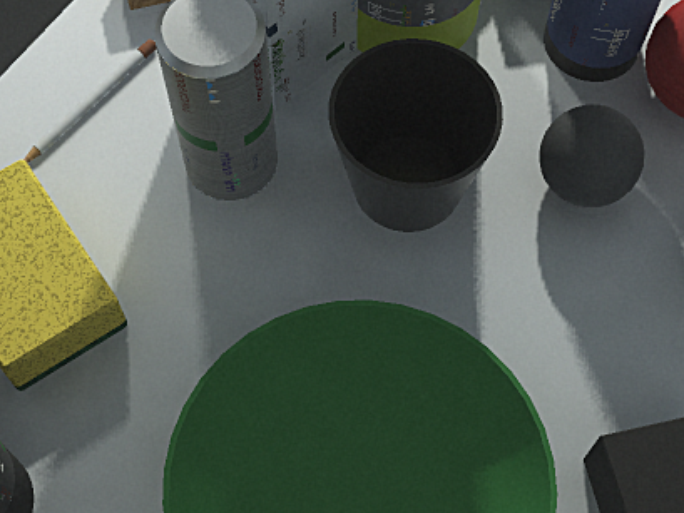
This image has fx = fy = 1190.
(1) The sponge at (20, 274) is less than 150 cm from camera, true? Write 1 for yes and 0 for no.
Solution: 1
(2) Can you measure the ball at (591, 156) to the box at (679, 500)? Reply in plain English.
Solution: About 18.2 cm apart.
(3) camera to the box at (679, 500) distance pls
Reply in plain English.
Solution: It's 55.7 cm away.
(4) What is the distance between the camera and the ball at (591, 156)? Reply in plain English.
Solution: Looks like 62.5 cm.
(5) What is the depth value of the spot at (39, 281)? Reply in plain English.
Solution: Approximately 61.3 cm.
